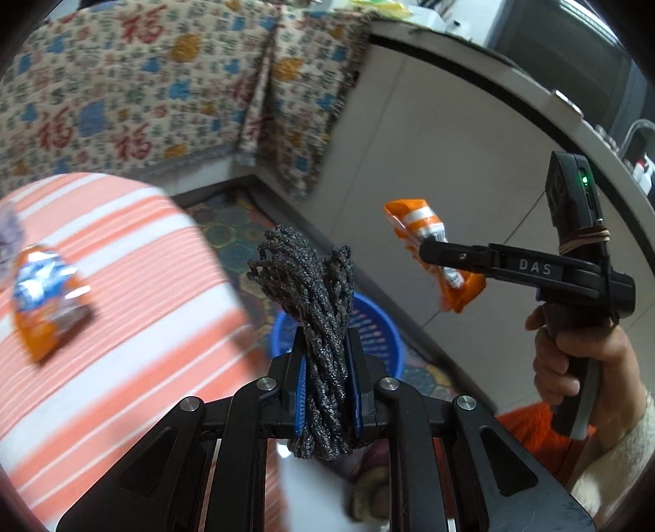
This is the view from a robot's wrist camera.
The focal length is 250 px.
Camera distance of the point at 328,52?
(A) 839 millimeters
(B) 485 millimeters
=> B
Nearer to camera: the point at 352,57, or the point at 311,432?
(A) the point at 352,57
(B) the point at 311,432
=> B
The point at 187,406 closer than 40 millimeters to the lens?
(A) No
(B) Yes
=> A
Find the distance between the point at 231,203 and the point at 390,101.
(A) 709 millimeters
(B) 449 millimeters
=> A
The point at 390,101 is it farther from camera than the point at 343,169?
(A) No
(B) Yes
=> A
What depth would a depth sensor at the camera report for the point at 231,203?
(A) 655 millimeters
(B) 947 millimeters
=> B
How far is the point at 187,406 away from the point at 343,169?
(A) 706 millimeters
(B) 1520 millimeters
(C) 1036 millimeters
(D) 481 millimeters
=> A
